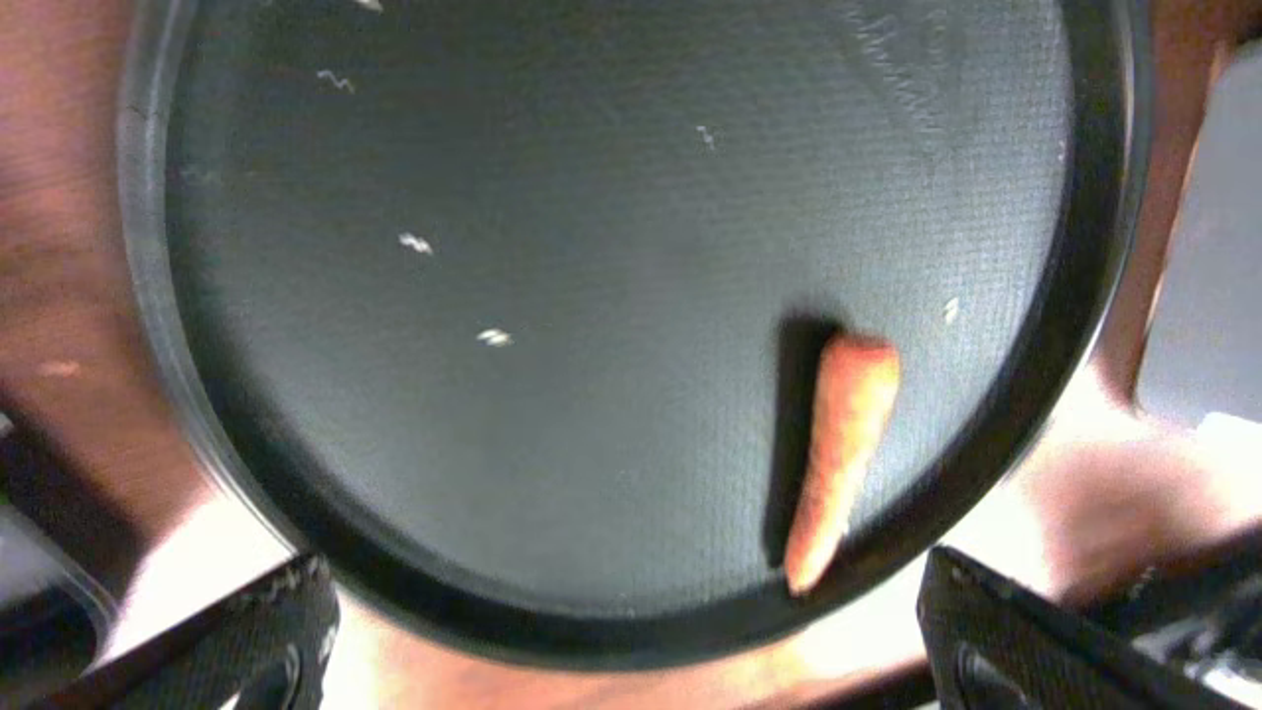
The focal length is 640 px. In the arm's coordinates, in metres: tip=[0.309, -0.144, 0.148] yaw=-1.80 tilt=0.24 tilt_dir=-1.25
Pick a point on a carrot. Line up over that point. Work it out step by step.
Carrot: at (856, 385)
Spot straight below the gripper: (548, 314)
Error right in the image ≈ 0.115 m
Error up in the image ≈ -0.028 m
Image right, in the arm's axes = (cos(yaw), sin(yaw)) = (cos(-1.80), sin(-1.80)) = (-0.227, -0.974)
Image up, in the arm's axes = (-sin(yaw), cos(yaw)) = (0.974, -0.227)
Move = error right * image right + error up * image up = 0.115 * (-0.227, -0.974) + (-0.028) * (0.974, -0.227) = (-0.053, -0.106) m
Goal = tip + move = (0.309, -0.144) + (-0.053, -0.106) = (0.256, -0.250) m
Distance to move = sqrt((-0.053)^2 + (-0.106)^2) = 0.119 m
Lined up already (within 0.02 m)? 0.119 >= 0.02, so no
